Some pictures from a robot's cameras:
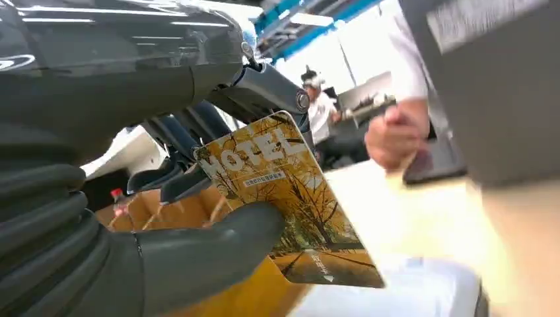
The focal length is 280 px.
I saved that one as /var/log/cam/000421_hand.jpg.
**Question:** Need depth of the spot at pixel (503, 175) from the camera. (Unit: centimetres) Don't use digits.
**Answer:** Twenty-four centimetres.

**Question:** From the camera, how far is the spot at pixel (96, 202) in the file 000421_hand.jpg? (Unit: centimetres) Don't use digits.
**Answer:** Ninety-eight centimetres.

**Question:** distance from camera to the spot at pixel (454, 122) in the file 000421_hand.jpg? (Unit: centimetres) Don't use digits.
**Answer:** Twenty-three centimetres.

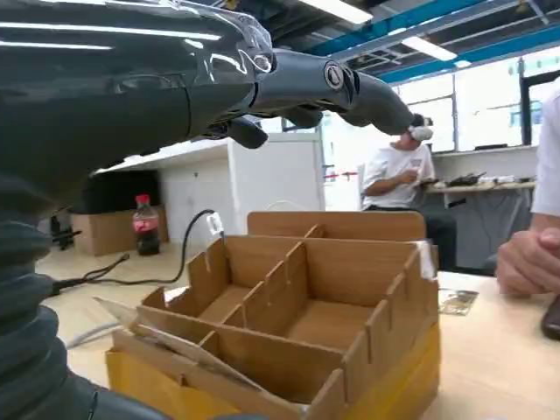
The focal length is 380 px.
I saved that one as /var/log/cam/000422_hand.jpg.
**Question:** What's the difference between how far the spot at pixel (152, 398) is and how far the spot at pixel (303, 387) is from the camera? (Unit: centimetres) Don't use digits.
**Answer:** Five centimetres.

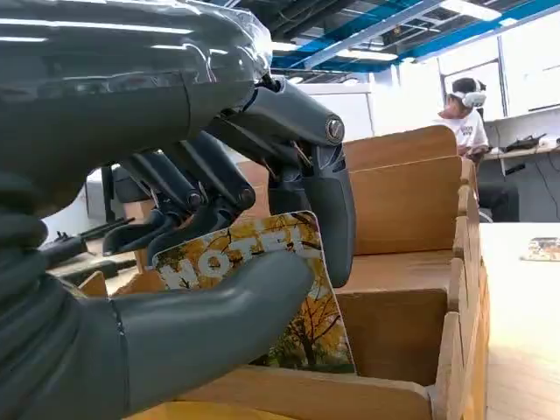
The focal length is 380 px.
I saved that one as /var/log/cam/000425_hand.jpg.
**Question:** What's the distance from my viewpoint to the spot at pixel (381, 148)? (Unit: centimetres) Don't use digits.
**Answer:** Twenty-six centimetres.

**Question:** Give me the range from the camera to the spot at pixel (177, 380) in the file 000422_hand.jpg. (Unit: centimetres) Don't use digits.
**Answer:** Twenty-three centimetres.

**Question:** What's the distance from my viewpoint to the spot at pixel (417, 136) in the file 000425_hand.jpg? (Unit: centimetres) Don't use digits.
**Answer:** Twenty-five centimetres.

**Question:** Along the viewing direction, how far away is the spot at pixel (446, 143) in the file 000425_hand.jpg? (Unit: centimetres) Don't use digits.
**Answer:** Twenty-three centimetres.

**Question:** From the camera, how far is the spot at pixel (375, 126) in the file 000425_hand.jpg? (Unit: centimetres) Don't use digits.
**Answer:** Sixty-four centimetres.

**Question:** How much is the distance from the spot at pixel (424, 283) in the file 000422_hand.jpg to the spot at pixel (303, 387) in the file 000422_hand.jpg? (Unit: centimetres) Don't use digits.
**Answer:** Ten centimetres.

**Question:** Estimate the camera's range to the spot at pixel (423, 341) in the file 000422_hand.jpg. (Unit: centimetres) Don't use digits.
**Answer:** Twenty-four centimetres.

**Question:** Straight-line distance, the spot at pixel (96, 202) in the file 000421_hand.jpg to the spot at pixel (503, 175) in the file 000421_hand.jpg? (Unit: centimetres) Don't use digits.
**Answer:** One hundred fourteen centimetres.

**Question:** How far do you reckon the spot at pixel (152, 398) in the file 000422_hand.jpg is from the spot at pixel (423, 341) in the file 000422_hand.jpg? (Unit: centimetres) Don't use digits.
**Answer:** Eighteen centimetres.

